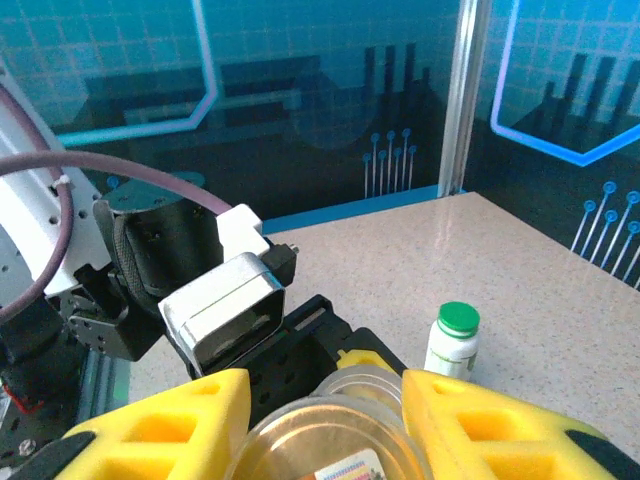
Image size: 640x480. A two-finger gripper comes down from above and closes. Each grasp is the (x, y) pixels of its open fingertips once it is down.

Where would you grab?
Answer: [[420, 328], [489, 346]]

